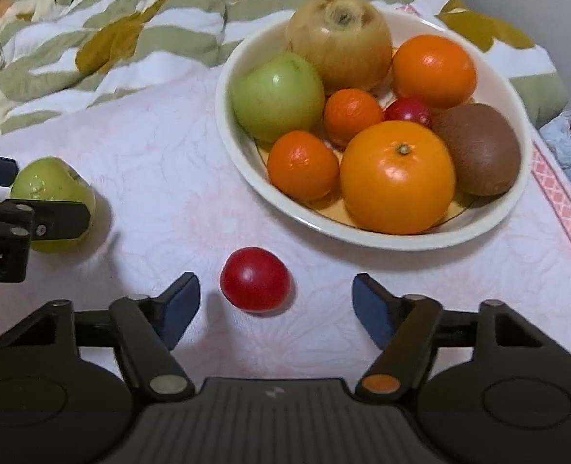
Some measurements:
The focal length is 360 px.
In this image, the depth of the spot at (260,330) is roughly 17.6 cm.
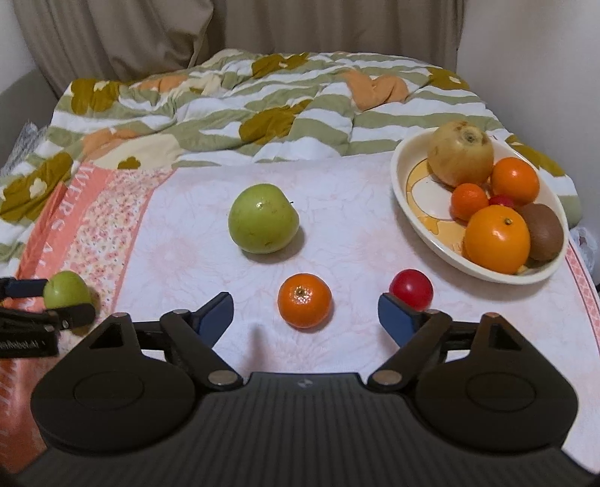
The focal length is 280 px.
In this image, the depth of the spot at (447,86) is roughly 79.0 cm.
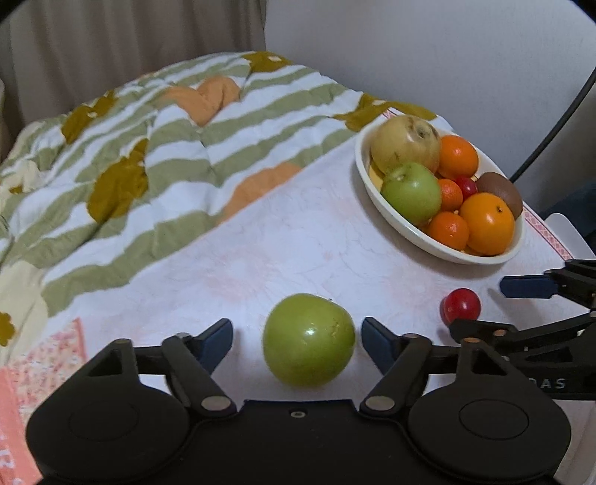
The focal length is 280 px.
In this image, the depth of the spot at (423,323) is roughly 19.2 cm.
